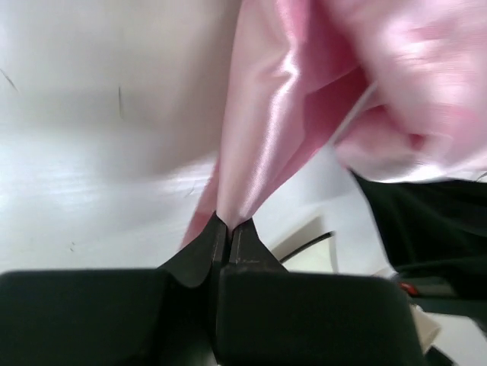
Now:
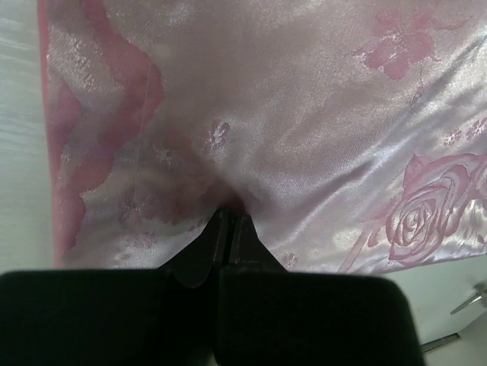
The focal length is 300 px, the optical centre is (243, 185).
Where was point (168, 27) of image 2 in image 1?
out of view
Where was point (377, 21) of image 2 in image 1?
out of view
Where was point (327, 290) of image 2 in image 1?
on the gripper
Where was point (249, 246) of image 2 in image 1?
on the gripper
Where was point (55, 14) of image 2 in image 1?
out of view
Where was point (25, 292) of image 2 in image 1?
on the gripper
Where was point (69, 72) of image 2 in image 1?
out of view
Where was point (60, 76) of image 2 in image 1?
out of view
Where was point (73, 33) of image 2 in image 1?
out of view
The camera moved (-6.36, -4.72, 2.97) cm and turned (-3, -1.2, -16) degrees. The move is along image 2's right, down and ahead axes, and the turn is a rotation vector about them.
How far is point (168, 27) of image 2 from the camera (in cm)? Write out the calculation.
Match in image 1: out of view, so can't triangulate
Depth ~ 8.9 cm
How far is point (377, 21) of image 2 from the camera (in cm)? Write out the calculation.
Match in image 1: out of view, so can't triangulate
Depth ~ 11.3 cm
